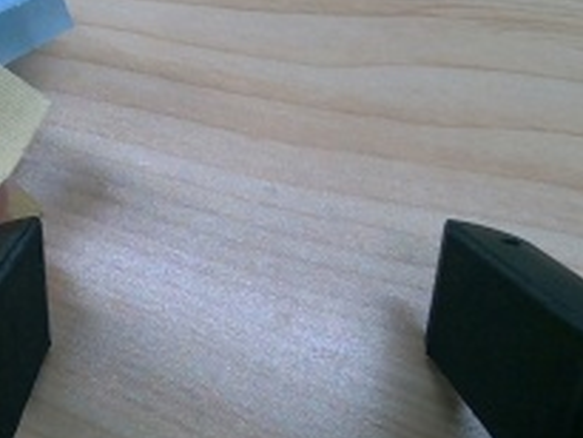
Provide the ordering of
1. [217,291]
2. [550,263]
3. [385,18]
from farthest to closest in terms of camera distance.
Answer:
[385,18], [217,291], [550,263]

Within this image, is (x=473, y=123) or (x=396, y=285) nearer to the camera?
(x=396, y=285)

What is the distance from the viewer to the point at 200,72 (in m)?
0.13

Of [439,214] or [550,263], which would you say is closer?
[550,263]

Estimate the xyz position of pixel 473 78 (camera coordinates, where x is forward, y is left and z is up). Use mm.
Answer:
(143, -39, 30)

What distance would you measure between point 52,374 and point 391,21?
108mm

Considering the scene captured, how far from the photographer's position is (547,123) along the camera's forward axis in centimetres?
13.9

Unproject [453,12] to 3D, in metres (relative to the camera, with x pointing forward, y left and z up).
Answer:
(0.154, -0.037, 0.048)

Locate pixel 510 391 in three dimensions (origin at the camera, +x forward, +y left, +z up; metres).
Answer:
(0.078, -0.026, -0.021)

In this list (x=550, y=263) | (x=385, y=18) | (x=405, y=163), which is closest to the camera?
(x=550, y=263)

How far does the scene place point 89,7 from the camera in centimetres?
14.0

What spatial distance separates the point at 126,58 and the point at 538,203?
8.9cm

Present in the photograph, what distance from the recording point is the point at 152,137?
0.12m

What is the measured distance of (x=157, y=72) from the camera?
0.434 ft

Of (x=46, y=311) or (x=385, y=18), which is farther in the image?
(x=385, y=18)

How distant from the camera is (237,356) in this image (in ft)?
0.34

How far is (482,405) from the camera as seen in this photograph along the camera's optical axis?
0.275ft

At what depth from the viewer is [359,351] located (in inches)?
4.20

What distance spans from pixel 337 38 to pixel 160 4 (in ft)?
0.14

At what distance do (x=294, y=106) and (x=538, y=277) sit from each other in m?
0.07

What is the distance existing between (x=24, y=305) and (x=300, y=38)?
9.1 centimetres

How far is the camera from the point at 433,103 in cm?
13.8

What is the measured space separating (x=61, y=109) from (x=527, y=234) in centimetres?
9.5
